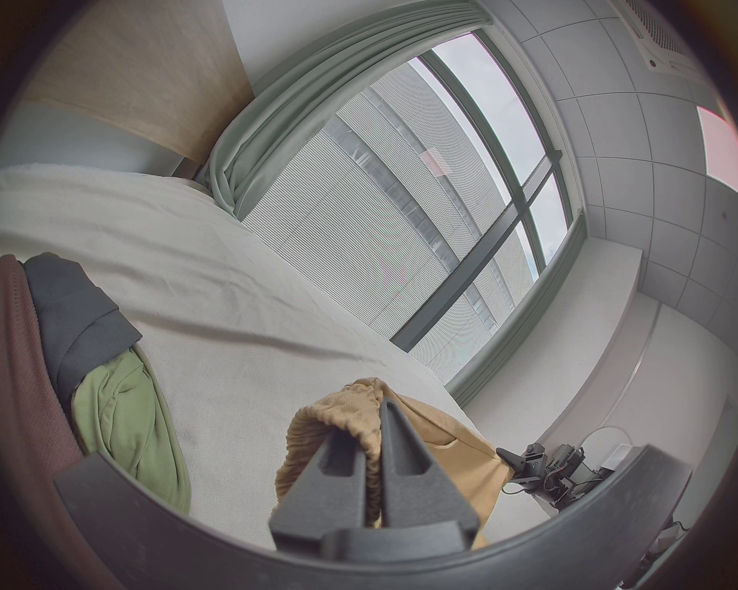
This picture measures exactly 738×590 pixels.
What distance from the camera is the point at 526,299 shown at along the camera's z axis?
1.601m

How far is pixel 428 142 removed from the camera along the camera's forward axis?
1.013 m

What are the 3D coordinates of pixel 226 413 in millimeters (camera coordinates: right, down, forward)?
(-160, 133, 174)

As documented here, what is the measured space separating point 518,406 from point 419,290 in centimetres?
150.6

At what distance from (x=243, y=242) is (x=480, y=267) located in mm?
1475

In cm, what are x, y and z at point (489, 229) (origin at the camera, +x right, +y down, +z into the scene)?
(98.8, -54.4, 142.9)

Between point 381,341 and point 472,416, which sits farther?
point 472,416

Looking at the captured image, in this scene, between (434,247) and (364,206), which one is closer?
(364,206)

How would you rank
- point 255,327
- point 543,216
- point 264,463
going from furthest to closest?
point 543,216 → point 255,327 → point 264,463

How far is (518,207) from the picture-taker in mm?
1342

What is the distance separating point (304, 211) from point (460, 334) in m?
1.465

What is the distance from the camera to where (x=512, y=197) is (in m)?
1.401

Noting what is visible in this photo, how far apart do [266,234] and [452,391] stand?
6.120ft

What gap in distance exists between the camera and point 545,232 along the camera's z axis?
1.588 m

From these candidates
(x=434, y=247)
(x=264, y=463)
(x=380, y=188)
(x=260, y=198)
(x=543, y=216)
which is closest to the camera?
(x=264, y=463)

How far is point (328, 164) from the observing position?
35.53 inches

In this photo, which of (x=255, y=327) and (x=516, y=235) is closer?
(x=255, y=327)

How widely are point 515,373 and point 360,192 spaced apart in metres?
2.124

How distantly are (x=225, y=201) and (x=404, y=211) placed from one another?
0.955m

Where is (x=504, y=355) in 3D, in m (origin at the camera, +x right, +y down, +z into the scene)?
(1.355, 0.595, 1.697)

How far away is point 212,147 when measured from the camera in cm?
57.1

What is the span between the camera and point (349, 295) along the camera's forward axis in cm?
121.8

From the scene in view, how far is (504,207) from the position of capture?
55.57 inches
